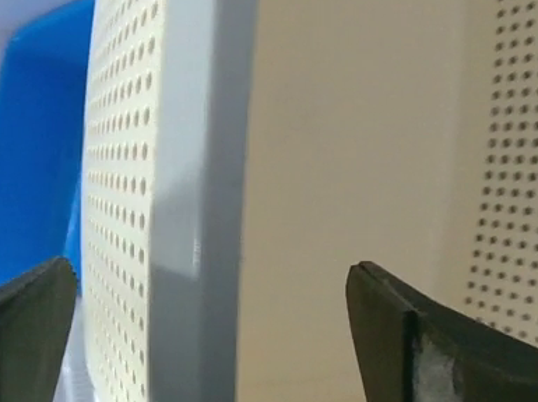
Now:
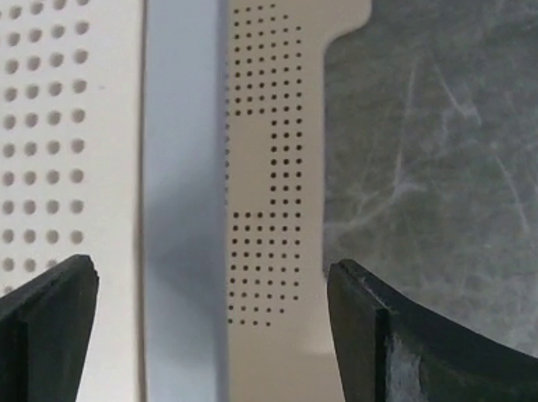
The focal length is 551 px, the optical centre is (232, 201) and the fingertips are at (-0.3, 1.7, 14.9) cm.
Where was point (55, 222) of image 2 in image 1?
[133, 235]
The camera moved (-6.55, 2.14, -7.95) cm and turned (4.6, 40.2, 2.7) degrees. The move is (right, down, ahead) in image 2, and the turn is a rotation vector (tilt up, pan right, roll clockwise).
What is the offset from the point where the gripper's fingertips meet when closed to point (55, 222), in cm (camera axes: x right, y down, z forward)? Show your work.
Match in image 1: (133, 235)
Lens distortion: small
Without the rotation = (133, 235) rotated by (-4.6, -40.2, -2.7) degrees = (-434, 333)
Parallax in x = -434 - 55 = -489 px
Pixels from centre = -434 - 232 = -666 px
Depth = (focal length * move right - pixels from centre * move ahead) / parallax = (551 * (-6.55) - (-666) * (-7.95)) / (-489) = (-3609.05 - 5294.7) / (-489) = -8903.75 / (-489) = 18.2 cm
Right of the camera = (x - centre x) * depth / focal length = (55 - 232) * 18.2 / 551 = -5.8 cm
Down from the camera = (y - centre y) * depth / focal length = (222 - 201) * 18.2 / 551 = 0.7 cm
From the fingertips = (right, down, depth) - fingertips = (-5.8, 0.7, 18.2) - (-0.3, 1.7, 14.9) = (-5.5, -1.0, 3.3) cm
Between the fingers? no
